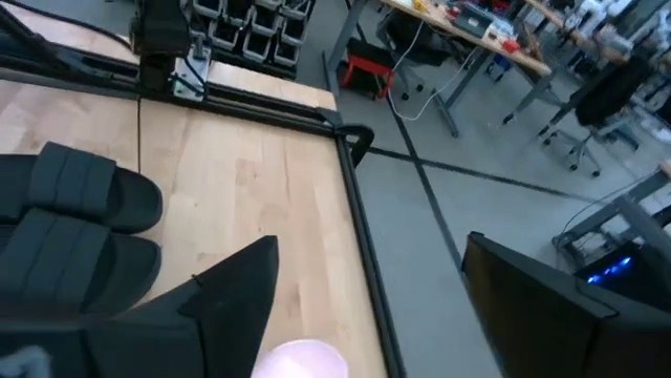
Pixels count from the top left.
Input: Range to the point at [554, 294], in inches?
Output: It's about 2.6 in away.
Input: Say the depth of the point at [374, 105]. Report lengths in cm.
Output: 273.1 cm from the camera.
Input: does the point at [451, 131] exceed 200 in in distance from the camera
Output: no
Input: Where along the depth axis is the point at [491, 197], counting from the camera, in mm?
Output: Depth: 2499 mm.
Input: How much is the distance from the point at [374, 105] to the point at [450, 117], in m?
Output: Roughly 0.732 m.
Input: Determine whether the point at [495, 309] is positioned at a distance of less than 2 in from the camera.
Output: no
